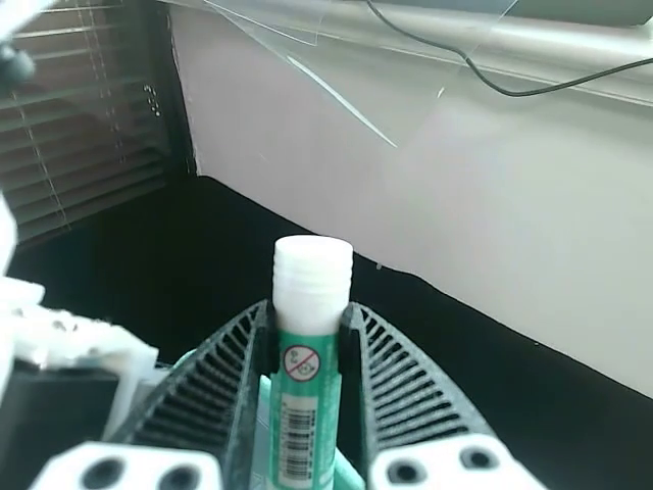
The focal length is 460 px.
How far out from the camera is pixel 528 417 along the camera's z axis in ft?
1.289

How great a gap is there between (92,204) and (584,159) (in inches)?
23.24

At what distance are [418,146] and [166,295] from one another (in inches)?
12.19

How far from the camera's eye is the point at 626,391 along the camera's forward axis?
1.360ft

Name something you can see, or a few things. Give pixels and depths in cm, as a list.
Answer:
- green glue stick (303, 356): 13.1 cm

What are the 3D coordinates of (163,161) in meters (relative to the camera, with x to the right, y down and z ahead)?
(-0.263, -0.127, 0.699)

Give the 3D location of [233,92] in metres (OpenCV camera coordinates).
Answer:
(-0.130, -0.192, 0.578)

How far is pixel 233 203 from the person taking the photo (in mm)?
663

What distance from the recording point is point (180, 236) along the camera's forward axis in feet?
1.948

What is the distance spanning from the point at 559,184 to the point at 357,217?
238mm

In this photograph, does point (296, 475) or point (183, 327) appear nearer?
point (296, 475)

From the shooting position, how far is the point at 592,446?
14.66 inches

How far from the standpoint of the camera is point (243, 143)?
0.616 meters

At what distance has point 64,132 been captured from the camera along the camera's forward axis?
1.870ft

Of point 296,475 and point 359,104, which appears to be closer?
point 296,475

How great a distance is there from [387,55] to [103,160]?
0.426 meters

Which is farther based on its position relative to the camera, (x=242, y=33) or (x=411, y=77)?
(x=242, y=33)

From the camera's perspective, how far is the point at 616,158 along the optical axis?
12.53 inches
